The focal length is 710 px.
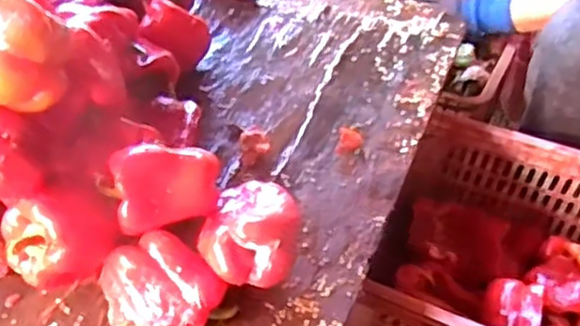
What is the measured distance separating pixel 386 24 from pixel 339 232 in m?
0.43

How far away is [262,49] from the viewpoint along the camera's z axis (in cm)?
99.8

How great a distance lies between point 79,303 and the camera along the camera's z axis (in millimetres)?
657

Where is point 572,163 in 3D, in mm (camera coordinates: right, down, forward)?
(376, 3, 1003)

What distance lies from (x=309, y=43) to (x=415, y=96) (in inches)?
6.76

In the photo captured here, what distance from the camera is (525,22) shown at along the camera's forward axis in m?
1.16

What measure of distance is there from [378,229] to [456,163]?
333mm

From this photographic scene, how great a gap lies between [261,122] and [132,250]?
0.990 ft

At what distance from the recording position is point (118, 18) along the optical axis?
743mm

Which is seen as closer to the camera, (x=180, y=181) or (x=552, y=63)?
(x=180, y=181)

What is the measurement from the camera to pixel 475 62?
45.97 inches

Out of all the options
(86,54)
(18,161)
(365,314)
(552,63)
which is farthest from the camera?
(552,63)

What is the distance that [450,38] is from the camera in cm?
106.5

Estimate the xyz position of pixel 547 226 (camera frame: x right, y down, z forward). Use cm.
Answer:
(36.9, 9.4, 107.2)

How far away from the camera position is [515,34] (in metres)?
1.18

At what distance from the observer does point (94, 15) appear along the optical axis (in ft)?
2.39

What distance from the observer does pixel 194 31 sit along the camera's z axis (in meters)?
0.94

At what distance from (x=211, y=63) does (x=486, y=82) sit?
1.408ft

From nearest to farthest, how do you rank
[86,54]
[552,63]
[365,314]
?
1. [86,54]
2. [365,314]
3. [552,63]

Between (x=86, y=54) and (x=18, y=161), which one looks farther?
(x=86, y=54)

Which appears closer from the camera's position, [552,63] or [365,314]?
[365,314]

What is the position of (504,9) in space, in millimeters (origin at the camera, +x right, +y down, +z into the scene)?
(326, -234, 1160)

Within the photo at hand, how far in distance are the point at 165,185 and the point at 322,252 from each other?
0.614 feet
